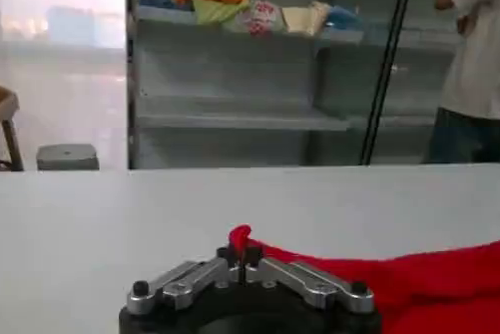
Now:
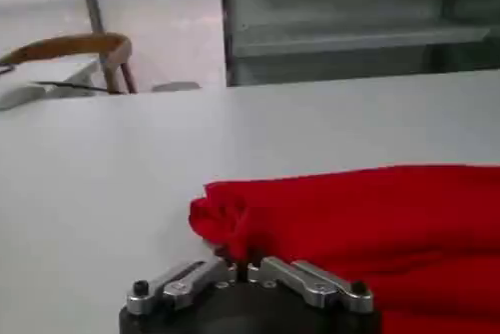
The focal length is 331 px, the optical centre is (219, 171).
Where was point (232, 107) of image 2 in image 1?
[148, 196]
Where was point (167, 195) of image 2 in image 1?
[82, 331]
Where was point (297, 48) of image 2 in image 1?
[199, 122]
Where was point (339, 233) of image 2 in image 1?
out of view
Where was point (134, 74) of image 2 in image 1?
[16, 130]
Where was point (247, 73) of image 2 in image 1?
[146, 139]
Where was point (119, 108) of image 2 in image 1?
[6, 191]
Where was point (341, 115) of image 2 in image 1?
[262, 210]
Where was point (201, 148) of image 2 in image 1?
[119, 254]
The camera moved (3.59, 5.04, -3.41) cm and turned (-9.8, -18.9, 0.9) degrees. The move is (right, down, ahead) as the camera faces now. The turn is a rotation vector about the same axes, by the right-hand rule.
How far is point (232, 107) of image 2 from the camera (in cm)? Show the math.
Same point in image 1: (148, 196)
Lens distortion: small
Without the rotation = (148, 196) rotated by (9.8, 18.9, -0.9) degrees = (259, 139)
Shift in y = 139 - 107 = 32 px
Pixels from centre = 139 - 171 = -32 px
Depth = (focal length * move down - pixels from centre * move ahead) / shift = (331 * 5.04 - (-32) * (-3.41)) / 32 = (1668.24 - 109.12) / 32 = 1559.12 / 32 = 48.7 cm
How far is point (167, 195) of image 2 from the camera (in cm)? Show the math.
Same point in image 1: (82, 331)
Lens distortion: small
Without the rotation = (82, 331) rotated by (9.8, 18.9, -0.9) degrees = (205, 258)
Shift in y = 258 - 195 = 63 px
Pixels from centre = 258 - 171 = 87 px
Depth = (focal length * move down - pixels from centre * move ahead) / shift = (331 * 5.04 - 87 * (-3.41)) / 63 = (1668.24 - (-296.67)) / 63 = 1964.91 / 63 = 31.2 cm
